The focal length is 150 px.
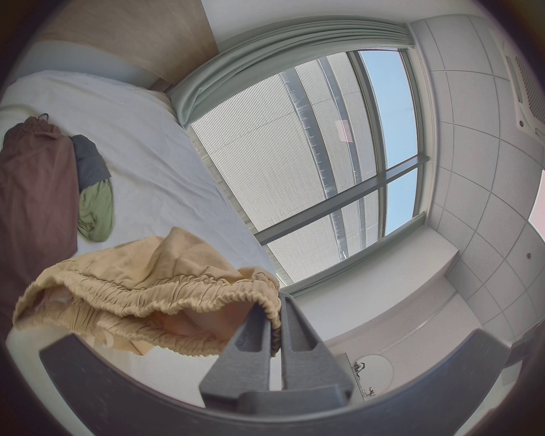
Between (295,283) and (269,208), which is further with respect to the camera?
(295,283)

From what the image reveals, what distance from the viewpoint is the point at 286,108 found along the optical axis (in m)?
1.031

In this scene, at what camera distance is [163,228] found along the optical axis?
0.429 metres

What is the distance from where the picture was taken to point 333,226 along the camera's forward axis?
1.676 m

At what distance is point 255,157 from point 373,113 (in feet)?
4.169

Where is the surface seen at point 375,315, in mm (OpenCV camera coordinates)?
(1281, 1205, 1375)

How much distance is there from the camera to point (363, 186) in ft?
4.926

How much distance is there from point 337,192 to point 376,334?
7.392 ft

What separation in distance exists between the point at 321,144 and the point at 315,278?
5.497ft

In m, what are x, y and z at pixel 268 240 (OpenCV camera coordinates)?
(-0.042, 0.241, 1.562)

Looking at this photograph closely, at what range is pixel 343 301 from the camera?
5.535ft

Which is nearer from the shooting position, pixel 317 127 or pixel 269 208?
pixel 317 127

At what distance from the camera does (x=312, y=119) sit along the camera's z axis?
1112 mm

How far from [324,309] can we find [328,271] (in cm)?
52.2

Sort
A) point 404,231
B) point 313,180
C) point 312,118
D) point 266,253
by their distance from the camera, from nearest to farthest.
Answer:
1. point 312,118
2. point 313,180
3. point 266,253
4. point 404,231

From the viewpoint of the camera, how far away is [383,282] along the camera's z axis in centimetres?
160.9

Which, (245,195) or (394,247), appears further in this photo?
(394,247)

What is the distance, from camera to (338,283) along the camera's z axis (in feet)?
6.182

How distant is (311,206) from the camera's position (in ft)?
5.249

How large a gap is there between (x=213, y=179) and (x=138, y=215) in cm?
80.0

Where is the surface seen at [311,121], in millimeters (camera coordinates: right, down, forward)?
(343, -848, 1122)

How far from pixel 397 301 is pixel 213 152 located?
2640 mm

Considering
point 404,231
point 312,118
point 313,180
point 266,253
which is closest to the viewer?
point 312,118
